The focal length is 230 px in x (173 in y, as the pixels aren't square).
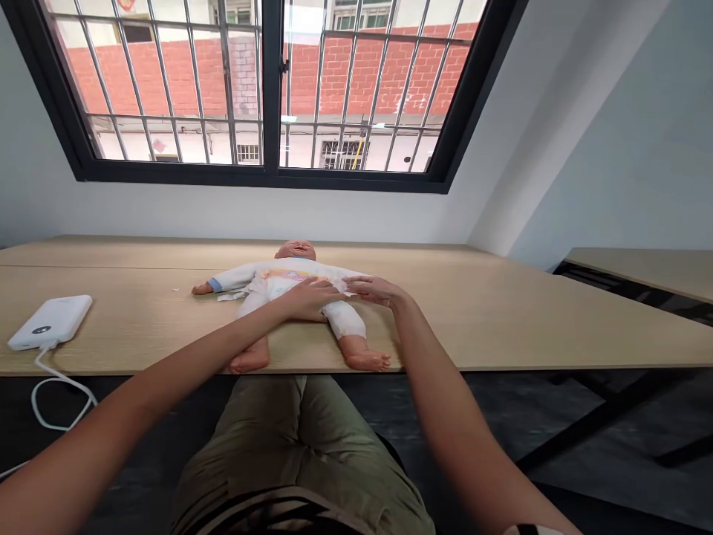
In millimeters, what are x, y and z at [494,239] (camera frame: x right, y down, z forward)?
(549, -157, 1171)

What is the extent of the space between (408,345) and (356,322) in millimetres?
84

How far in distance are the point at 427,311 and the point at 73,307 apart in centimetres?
124.5

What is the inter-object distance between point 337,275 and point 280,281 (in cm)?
14.2

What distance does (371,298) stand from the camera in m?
0.51

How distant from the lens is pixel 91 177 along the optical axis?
62.2 cm

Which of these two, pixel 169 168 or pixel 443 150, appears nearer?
pixel 169 168

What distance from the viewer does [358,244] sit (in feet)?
4.66

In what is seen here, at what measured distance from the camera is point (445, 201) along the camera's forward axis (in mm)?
1246

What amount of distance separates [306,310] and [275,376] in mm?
230

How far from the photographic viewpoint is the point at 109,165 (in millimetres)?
637

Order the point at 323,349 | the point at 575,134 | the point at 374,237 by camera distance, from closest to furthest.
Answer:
the point at 323,349
the point at 575,134
the point at 374,237

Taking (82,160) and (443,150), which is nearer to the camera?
(82,160)

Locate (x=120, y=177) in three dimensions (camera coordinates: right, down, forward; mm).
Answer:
(-868, -448, 676)

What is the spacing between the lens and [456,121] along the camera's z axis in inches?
38.18

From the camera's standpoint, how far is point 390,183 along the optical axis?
112.2cm

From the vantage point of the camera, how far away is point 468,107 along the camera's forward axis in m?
0.94

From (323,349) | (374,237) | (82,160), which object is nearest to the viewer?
(323,349)

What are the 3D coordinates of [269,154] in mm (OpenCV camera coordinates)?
(-316, -544, 799)

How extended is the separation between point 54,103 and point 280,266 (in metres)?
1.02

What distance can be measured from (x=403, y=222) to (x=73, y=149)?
1.42 meters

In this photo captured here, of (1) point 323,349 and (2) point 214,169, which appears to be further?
(2) point 214,169

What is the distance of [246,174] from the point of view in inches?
32.56
